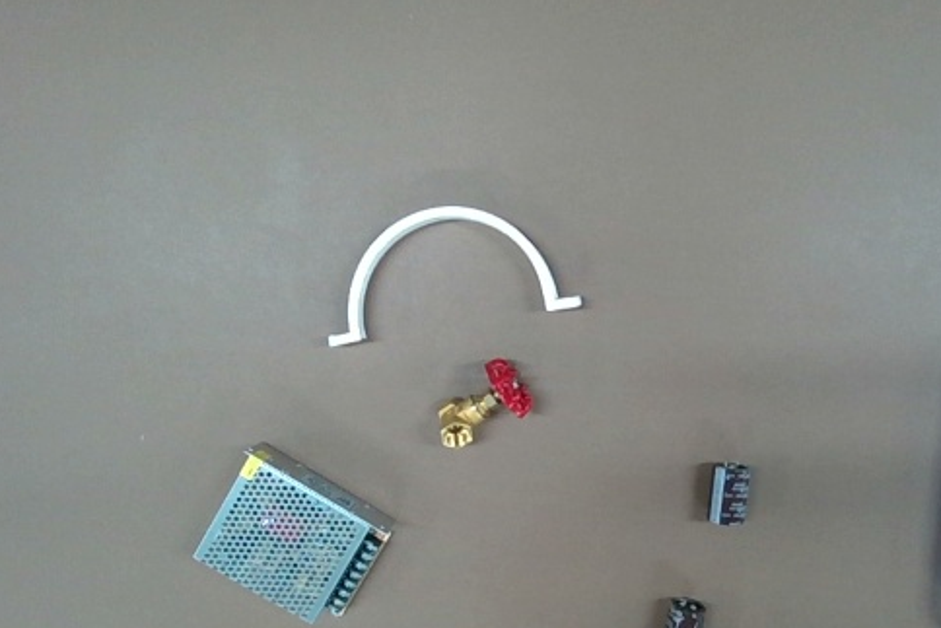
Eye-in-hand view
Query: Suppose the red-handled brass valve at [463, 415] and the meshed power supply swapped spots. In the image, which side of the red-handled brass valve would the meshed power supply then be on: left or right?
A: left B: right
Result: B
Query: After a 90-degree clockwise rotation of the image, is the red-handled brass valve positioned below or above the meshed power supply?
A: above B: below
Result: B
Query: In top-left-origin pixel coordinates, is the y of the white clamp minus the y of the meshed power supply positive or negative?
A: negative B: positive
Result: A
